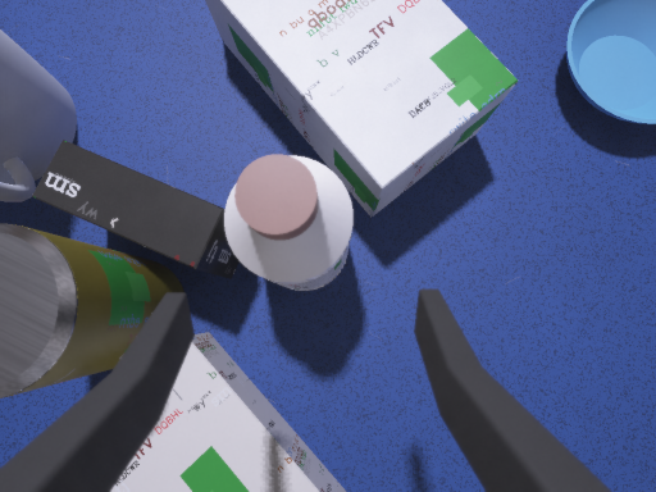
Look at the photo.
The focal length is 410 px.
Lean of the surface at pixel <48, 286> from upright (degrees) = 90
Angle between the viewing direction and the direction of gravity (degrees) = 9
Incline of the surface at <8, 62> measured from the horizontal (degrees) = 88
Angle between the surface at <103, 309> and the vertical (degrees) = 0
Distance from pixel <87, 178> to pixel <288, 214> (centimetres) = 12.9
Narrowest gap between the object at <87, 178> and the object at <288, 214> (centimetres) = 0.6
